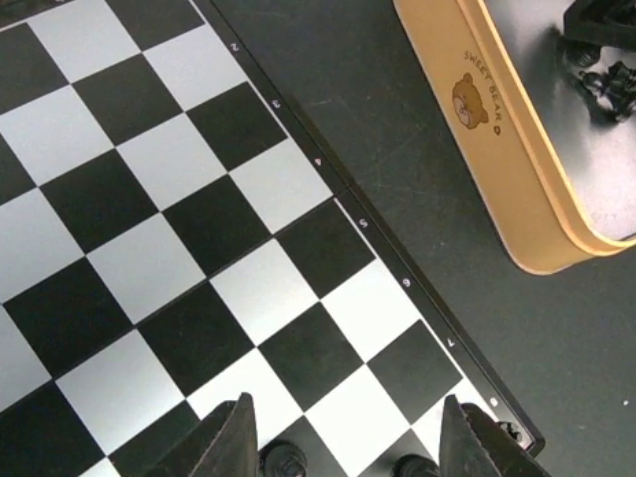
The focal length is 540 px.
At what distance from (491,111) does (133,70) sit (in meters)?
0.156

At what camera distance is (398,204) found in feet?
0.838

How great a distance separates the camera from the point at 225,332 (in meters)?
0.207

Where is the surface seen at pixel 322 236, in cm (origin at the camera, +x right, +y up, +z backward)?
(0.2, 0.1, -22.6)

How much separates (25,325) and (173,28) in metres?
0.134

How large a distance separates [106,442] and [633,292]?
0.260 meters

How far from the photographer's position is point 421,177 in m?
0.262

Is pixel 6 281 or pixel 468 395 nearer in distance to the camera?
pixel 6 281

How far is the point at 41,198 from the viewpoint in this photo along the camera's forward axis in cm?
20.4

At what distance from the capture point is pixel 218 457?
0.071 meters

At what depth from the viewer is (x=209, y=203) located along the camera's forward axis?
0.218 m

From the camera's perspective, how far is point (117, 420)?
0.191m

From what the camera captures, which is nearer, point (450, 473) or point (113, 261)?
point (450, 473)

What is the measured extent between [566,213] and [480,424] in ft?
0.542

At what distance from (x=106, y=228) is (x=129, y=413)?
0.225 feet

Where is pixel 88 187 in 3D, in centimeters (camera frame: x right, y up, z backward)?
(-8.7, 2.0, -20.9)

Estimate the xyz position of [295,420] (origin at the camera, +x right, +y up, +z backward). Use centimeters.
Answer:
(-0.8, -6.9, -20.4)

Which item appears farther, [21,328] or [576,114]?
[576,114]

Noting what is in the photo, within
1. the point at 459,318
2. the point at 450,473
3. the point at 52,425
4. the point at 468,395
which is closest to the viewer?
the point at 450,473

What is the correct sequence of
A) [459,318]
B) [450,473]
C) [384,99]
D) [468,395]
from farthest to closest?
[384,99]
[459,318]
[468,395]
[450,473]

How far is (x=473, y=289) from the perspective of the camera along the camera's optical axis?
0.253 metres

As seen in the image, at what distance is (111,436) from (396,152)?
6.80 inches

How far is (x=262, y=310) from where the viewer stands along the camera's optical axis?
212mm
